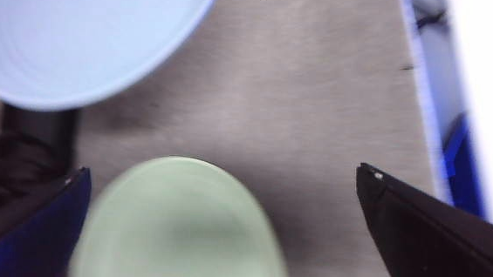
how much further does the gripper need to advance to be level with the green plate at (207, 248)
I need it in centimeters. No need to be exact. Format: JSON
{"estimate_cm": 16}
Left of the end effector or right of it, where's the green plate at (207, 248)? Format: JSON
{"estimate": "left"}
